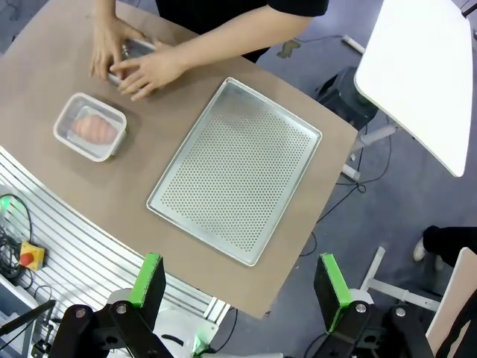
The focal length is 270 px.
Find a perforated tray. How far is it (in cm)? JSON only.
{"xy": [229, 182], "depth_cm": 67.0}
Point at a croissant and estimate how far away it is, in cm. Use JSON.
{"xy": [93, 128], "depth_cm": 59.5}
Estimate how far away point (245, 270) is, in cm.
65.3
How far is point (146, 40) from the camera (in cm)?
62.2
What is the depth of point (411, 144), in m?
1.759
